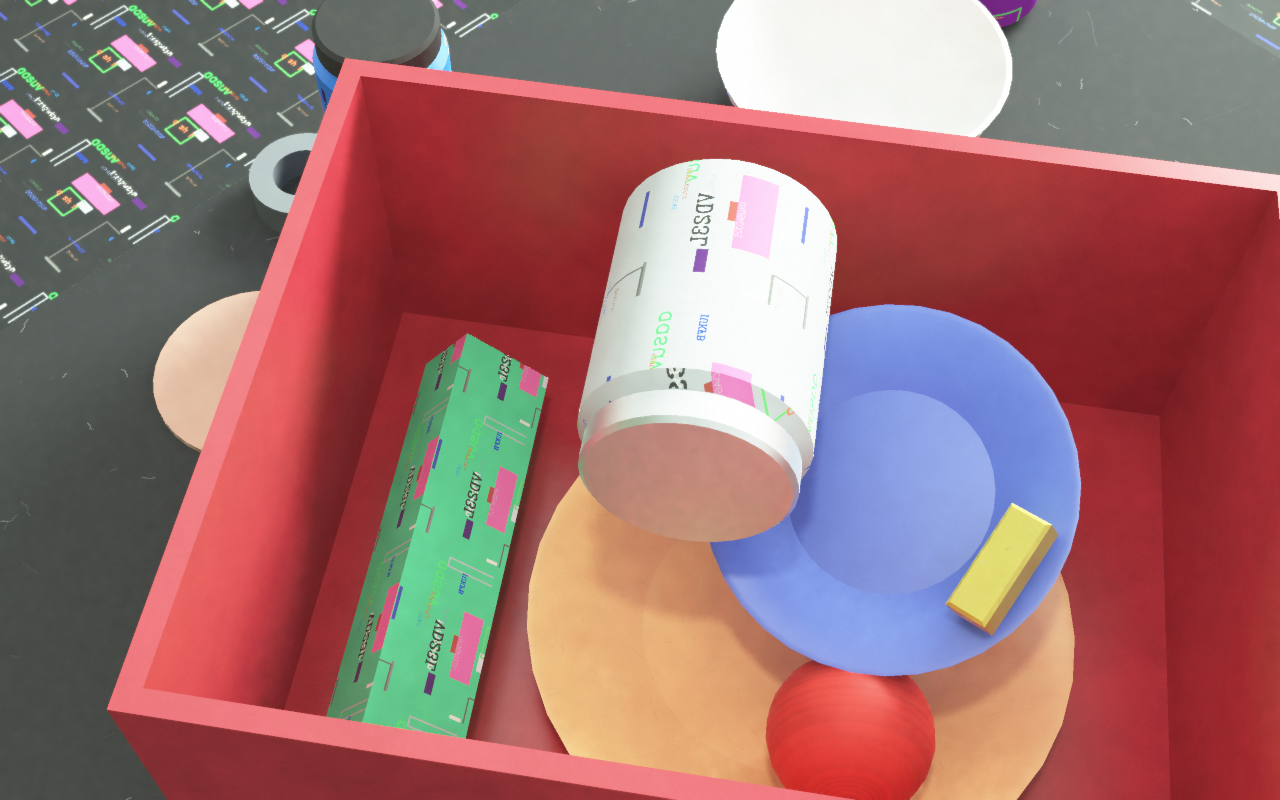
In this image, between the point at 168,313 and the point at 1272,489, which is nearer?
the point at 1272,489

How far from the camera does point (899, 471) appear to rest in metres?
0.657

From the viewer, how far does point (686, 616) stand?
718 millimetres

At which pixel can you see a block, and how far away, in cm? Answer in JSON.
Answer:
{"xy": [1002, 569], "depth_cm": 61.2}

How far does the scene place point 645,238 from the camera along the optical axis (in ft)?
2.001

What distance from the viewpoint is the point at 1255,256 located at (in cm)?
66.5

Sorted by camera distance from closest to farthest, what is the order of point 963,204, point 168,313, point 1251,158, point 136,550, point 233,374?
point 233,374 → point 963,204 → point 136,550 → point 168,313 → point 1251,158

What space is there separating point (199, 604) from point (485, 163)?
0.245 meters

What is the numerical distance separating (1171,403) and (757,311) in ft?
0.937

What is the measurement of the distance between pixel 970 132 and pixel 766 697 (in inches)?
13.29

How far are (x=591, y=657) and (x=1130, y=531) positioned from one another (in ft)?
0.861

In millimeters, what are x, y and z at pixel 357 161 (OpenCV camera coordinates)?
(-122, -103, 690)

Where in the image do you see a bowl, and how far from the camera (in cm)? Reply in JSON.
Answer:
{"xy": [868, 61], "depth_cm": 91.6}

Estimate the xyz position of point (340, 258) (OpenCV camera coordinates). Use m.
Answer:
(-0.128, -0.061, 0.684)

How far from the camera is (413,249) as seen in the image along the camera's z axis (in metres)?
0.770

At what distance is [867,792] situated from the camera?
62.3 centimetres

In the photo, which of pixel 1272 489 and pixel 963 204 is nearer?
pixel 1272 489

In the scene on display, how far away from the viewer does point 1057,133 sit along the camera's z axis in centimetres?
89.4

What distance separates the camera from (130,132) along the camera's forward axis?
1780 mm
